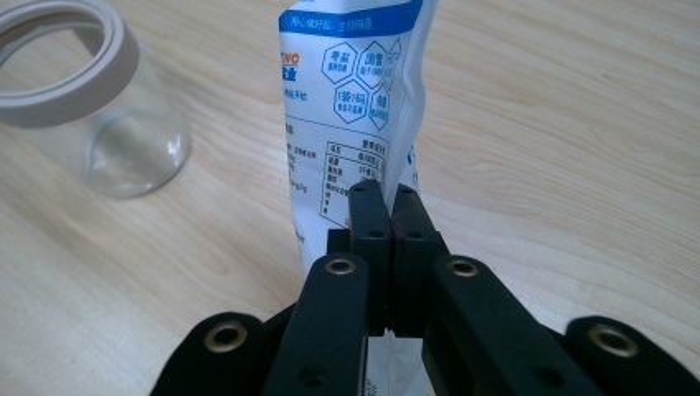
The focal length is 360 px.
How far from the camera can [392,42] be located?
4.22 inches

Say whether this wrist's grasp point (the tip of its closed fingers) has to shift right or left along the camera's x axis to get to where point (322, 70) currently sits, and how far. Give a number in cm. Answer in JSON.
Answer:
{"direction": "left", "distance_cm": 1.8}

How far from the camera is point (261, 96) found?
0.921 ft

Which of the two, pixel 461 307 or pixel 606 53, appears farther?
pixel 606 53

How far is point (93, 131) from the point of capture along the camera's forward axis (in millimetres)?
183

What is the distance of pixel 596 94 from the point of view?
28.3 cm

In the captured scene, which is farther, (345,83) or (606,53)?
(606,53)

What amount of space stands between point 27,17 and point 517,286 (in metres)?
0.310

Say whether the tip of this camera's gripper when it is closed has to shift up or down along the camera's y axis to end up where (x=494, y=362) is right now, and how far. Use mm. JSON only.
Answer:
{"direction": "down", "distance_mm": 16}

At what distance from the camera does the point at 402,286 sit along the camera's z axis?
80mm

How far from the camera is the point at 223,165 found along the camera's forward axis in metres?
0.252

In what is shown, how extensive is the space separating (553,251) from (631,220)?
0.061 metres

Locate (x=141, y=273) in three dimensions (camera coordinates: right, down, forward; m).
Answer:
(-0.126, 0.046, 0.216)

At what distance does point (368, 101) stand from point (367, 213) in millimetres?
44

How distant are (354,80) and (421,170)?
140 mm

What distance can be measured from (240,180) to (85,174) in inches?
3.49

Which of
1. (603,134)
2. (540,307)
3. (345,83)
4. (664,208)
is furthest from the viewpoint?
(603,134)

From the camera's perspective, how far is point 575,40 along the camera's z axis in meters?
0.311

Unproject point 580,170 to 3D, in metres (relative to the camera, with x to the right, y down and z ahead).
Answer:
(0.162, -0.019, 0.251)

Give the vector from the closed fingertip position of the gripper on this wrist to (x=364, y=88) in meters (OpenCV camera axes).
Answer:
(-0.004, -0.043, 0.006)

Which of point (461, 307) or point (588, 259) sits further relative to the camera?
point (588, 259)

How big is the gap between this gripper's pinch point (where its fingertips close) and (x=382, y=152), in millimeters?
24

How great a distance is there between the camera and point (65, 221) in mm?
231

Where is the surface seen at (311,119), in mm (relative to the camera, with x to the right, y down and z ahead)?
(-14, -29, 132)

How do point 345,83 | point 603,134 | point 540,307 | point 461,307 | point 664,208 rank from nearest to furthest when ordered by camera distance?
point 461,307 < point 345,83 < point 540,307 < point 664,208 < point 603,134

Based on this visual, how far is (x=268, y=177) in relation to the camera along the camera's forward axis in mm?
247

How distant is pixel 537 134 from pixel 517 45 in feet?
0.313
